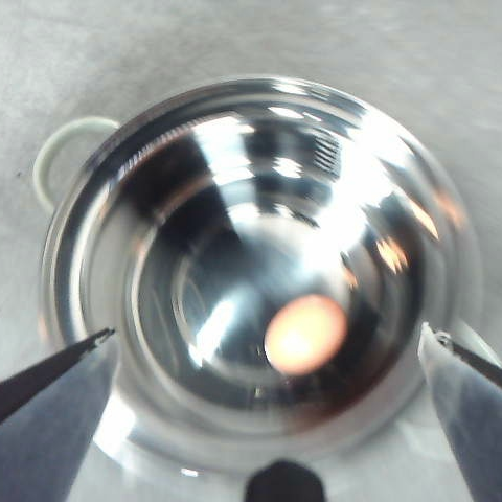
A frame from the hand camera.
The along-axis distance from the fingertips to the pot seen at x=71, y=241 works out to 138mm.
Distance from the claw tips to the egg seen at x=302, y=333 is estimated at 208mm.
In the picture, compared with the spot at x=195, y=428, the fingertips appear higher.
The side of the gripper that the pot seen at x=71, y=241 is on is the left.
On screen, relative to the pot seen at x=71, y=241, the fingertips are lower.
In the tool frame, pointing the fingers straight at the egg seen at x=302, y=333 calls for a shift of 17mm right and 106mm down.
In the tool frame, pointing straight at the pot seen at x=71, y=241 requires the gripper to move down.
